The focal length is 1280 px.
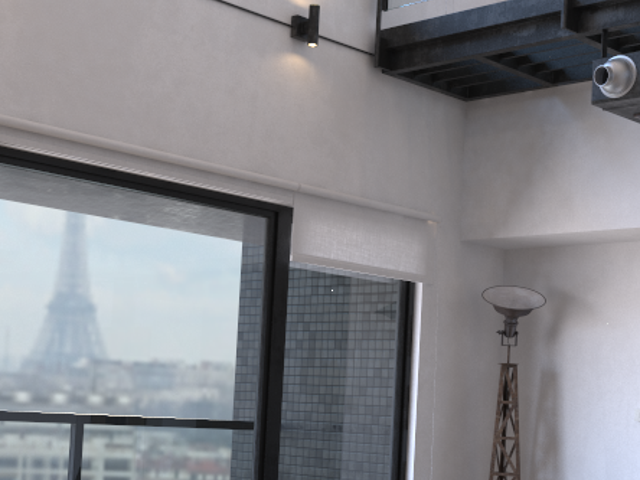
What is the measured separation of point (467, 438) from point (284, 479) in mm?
1289

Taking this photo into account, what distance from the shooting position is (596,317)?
6.63m

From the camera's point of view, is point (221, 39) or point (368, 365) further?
point (368, 365)

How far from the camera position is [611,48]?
5.84m

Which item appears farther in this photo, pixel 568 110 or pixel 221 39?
pixel 568 110

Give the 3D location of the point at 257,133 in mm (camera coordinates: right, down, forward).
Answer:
(-283, -477, 5818)

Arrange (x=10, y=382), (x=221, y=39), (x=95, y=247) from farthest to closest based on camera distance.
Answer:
(x=221, y=39), (x=95, y=247), (x=10, y=382)

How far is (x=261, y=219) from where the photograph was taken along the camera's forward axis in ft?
19.4

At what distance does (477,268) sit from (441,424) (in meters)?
0.88

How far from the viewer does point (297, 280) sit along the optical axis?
606cm

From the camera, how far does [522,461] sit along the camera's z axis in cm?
682

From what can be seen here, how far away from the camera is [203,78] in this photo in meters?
5.61

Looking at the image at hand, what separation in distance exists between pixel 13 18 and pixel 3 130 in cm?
44

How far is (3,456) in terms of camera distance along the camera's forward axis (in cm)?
487

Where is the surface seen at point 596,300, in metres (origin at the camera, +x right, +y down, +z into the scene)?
(1.44, 0.32, 6.64)

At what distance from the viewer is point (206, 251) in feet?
18.6

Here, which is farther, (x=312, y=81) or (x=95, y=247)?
(x=312, y=81)

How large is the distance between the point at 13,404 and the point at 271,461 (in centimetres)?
138

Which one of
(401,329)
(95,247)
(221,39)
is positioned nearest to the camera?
(95,247)

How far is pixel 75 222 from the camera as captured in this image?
17.0ft

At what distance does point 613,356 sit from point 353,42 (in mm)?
2061

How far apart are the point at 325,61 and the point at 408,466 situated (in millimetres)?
2074

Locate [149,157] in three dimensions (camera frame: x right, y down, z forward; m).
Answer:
(-0.71, -0.34, 5.33)
